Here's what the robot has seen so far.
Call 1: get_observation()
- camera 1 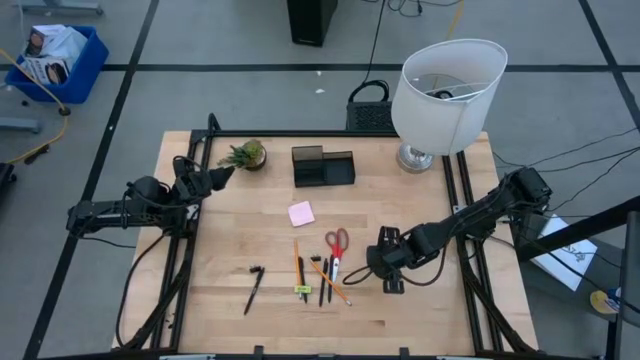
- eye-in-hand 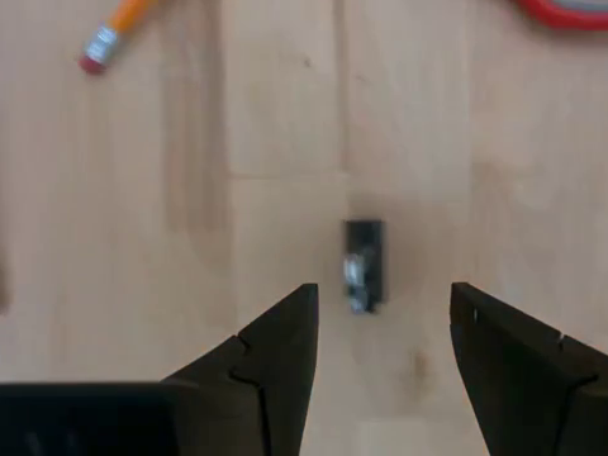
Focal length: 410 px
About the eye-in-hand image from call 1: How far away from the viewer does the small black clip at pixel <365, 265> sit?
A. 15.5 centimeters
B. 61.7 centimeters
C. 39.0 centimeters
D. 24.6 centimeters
A.
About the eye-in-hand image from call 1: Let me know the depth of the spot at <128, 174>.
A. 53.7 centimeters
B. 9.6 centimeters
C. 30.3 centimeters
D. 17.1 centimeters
D.
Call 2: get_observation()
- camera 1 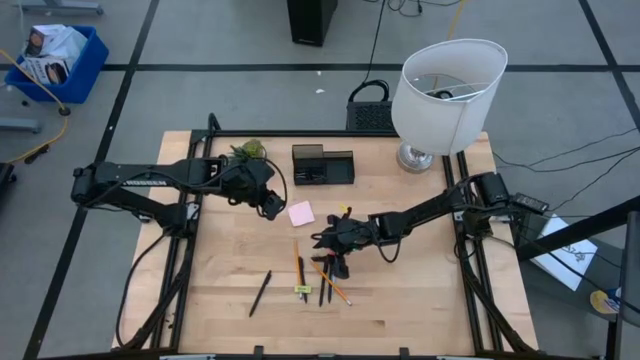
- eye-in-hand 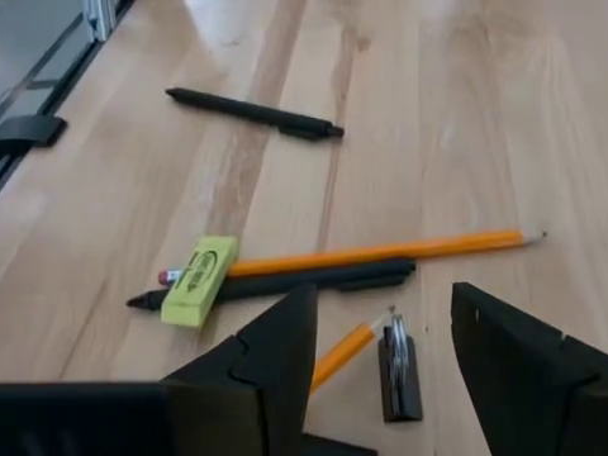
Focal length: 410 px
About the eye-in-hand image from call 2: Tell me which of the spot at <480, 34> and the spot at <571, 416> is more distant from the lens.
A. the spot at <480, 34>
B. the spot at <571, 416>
A.
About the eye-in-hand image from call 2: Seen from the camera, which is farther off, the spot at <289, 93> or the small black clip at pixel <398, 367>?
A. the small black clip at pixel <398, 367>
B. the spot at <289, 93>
B.
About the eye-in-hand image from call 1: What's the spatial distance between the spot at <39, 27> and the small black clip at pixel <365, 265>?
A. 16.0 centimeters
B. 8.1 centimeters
A.
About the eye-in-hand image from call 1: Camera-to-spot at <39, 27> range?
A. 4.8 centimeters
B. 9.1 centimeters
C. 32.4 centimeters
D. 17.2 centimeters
D.
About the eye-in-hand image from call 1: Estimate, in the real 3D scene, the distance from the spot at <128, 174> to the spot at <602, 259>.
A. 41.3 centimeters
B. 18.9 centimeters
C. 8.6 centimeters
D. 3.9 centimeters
B.
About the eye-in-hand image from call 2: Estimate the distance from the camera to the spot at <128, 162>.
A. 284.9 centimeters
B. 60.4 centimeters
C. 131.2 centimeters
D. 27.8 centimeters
D.
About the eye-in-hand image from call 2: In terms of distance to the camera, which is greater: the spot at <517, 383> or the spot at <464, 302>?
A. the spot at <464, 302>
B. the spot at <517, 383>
A.
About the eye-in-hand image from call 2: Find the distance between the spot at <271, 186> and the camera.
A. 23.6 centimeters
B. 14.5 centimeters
A.
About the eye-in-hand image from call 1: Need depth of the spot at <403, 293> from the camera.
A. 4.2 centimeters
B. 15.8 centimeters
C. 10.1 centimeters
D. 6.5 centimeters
B.
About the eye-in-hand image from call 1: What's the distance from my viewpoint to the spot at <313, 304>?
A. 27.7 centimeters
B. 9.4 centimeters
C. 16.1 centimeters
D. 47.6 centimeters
B.
